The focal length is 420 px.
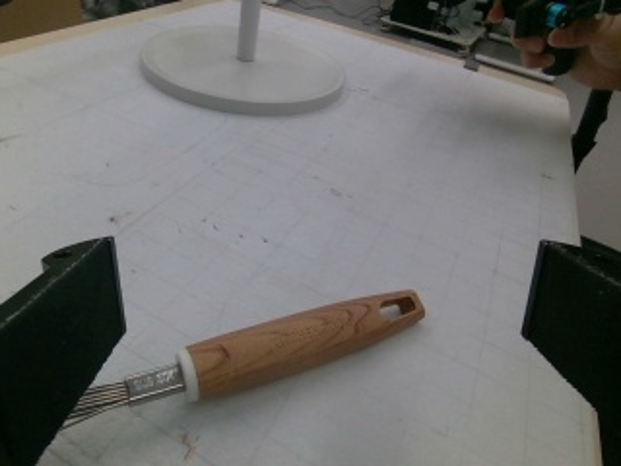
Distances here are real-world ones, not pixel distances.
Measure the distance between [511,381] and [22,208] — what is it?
267mm

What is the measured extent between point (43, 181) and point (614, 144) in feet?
8.376

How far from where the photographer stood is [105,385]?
0.147 metres

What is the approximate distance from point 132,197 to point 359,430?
18.3 centimetres

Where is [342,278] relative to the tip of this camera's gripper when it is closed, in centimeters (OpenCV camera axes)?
(1.5, 1.8, 11.7)

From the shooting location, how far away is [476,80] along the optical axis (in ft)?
1.921

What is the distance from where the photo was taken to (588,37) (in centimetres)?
38.1

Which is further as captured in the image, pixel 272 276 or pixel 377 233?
pixel 377 233

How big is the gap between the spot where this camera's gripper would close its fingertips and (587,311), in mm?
59

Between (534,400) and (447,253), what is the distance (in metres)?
0.097

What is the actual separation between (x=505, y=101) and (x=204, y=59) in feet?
1.211

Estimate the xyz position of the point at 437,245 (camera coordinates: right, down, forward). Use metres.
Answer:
(0.079, 0.008, 0.270)

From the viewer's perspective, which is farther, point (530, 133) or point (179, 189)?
point (530, 133)

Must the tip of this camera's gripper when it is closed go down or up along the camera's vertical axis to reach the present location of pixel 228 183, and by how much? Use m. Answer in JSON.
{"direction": "up", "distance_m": 0.040}

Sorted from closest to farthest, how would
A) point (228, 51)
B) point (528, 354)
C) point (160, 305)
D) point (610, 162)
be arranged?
point (160, 305), point (528, 354), point (228, 51), point (610, 162)

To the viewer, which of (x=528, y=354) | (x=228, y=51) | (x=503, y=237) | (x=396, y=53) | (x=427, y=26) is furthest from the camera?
(x=427, y=26)

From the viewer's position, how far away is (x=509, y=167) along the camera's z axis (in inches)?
14.97

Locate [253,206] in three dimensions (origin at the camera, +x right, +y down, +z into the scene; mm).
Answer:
(-37, -17, 266)

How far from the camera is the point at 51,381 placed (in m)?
0.066

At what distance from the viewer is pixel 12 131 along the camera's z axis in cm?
28.1

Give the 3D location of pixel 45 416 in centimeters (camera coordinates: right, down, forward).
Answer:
(-4.3, 3.0, 6.5)

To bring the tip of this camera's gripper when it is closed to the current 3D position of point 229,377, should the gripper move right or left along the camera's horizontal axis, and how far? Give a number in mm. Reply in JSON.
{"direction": "left", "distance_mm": 32}

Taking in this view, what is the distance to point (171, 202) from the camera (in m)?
0.253

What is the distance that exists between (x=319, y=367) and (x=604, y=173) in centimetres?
212.6

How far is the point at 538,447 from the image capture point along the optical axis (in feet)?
0.577

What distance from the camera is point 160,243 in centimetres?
22.3

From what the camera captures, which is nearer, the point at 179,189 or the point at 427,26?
the point at 179,189
